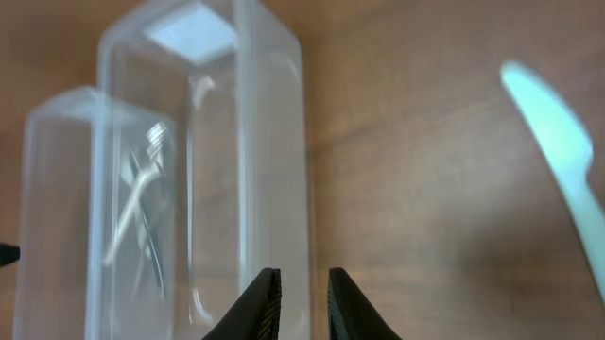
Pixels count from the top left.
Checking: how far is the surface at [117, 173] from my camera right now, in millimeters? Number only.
314
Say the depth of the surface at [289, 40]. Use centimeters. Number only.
27.9
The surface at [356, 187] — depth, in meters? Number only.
0.257
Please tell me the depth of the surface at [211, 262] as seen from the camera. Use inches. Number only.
13.4
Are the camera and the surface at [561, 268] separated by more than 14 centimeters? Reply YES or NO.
YES
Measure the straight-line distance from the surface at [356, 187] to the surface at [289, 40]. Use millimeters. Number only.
147
